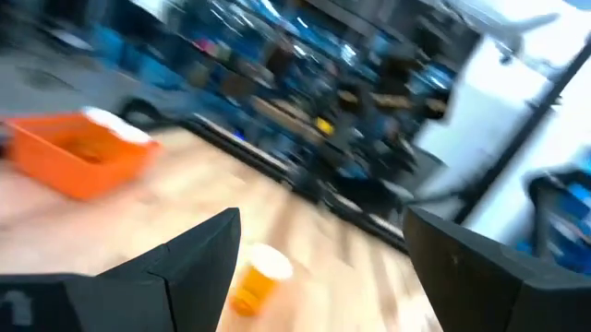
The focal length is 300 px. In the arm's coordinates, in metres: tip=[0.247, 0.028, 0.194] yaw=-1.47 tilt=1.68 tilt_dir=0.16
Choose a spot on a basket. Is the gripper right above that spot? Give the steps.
Basket: at (83, 178)
Where the gripper would land: below the image
Gap right in the image ~ -0.200 m
Gap up in the image ~ 0.220 m
Image right, in the arm's axes = (cos(yaw), sin(yaw)) = (cos(-1.47), sin(-1.47)) = (0.101, -0.995)
Image up, in the arm's axes = (-sin(yaw), cos(yaw)) = (0.995, 0.101)
Move = gap right * image right + gap up * image up = -0.200 * (0.101, -0.995) + 0.220 * (0.995, 0.101) = (0.199, 0.221) m
Goal = tip + move = (0.247, 0.028) + (0.199, 0.221) = (0.446, 0.249) m
Length of the move = sqrt(0.199**2 + 0.221**2) = 0.297 m
Lined up (within 0.02 m)? 0.297 >= 0.02, so no
